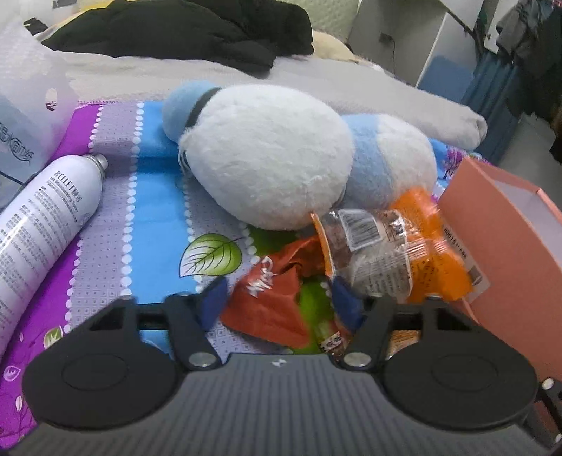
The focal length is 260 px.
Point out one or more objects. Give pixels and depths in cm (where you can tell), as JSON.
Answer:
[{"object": "orange-and-clear packet", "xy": [397, 245]}, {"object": "white spray can", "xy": [46, 210]}, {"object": "clear plastic bag", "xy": [25, 116]}, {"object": "red packet", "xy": [270, 301], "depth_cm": 14.2}, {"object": "pink box", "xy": [506, 224], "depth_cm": 14.7}]

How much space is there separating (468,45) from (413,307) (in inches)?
96.54

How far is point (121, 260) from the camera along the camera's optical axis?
162 mm

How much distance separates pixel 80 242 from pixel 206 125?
0.441ft

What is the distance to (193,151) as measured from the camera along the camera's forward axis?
0.186 metres

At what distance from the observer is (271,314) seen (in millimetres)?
140

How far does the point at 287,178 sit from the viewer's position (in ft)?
0.566

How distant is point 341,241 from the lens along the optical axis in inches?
6.75

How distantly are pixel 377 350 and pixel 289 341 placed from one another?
81 millimetres

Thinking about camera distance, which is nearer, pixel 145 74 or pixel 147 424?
pixel 147 424

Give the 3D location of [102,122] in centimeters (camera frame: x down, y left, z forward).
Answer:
(-9.5, 17.0, 19.6)

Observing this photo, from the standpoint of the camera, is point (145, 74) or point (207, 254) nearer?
point (207, 254)

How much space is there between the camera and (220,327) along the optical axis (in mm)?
153

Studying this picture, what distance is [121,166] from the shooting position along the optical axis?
210mm

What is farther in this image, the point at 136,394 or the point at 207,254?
the point at 207,254

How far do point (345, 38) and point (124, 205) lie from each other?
6.463 ft

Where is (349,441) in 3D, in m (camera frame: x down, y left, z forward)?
(0.040, -0.012, 0.034)

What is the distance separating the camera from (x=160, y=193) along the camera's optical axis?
0.217 m
